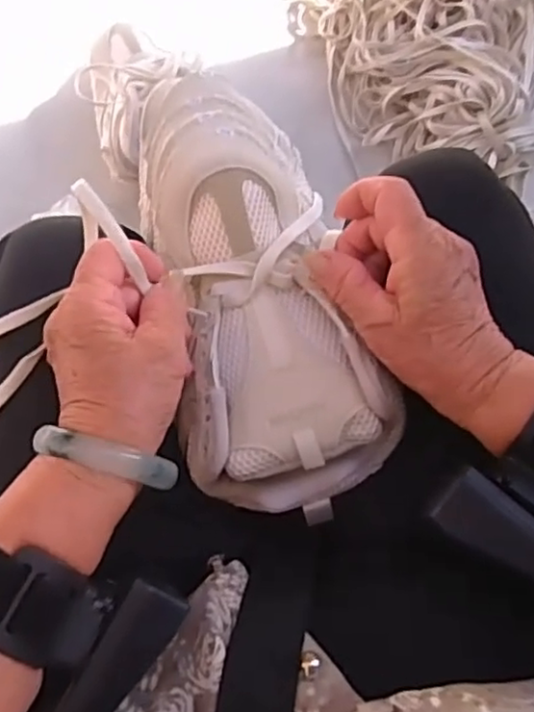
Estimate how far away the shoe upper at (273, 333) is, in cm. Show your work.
Edge pixels: (224, 83), (305, 512)
Physical size ≈ 25.4 cm
Size in pixels = √((305 − 224)² + (512 − 83)²) = 437 px
Focal length ≈ 660 px
Distance from the camera = focal length × physical size / size in pixels = 660 × 25.4 / 437 = 38.4 cm
